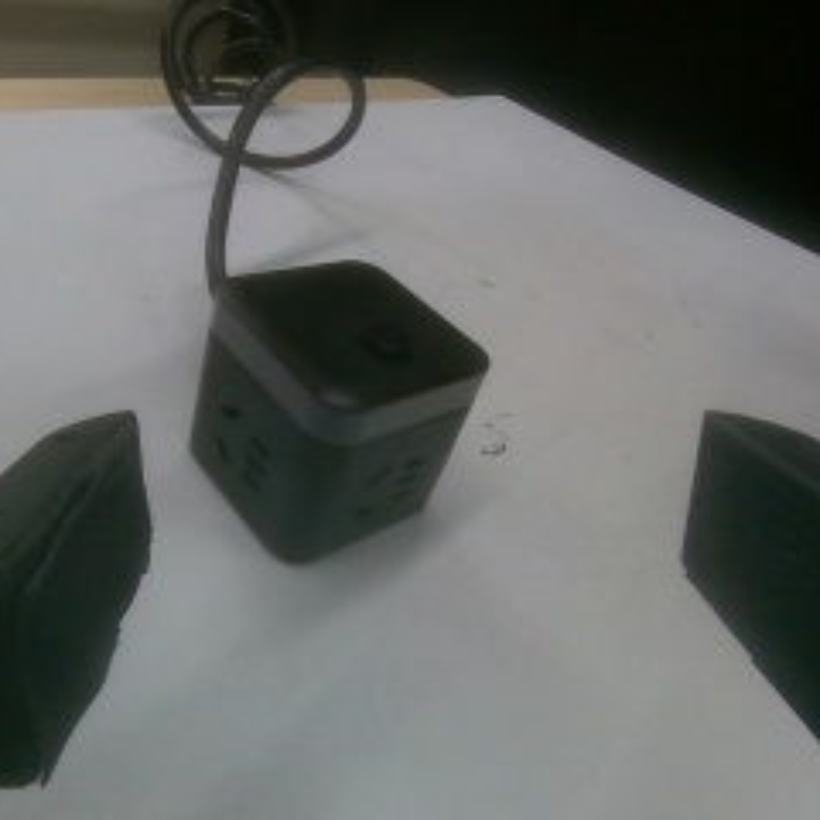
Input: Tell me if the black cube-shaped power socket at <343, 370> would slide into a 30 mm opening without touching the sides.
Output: no
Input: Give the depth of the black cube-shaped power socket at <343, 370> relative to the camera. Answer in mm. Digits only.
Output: 178
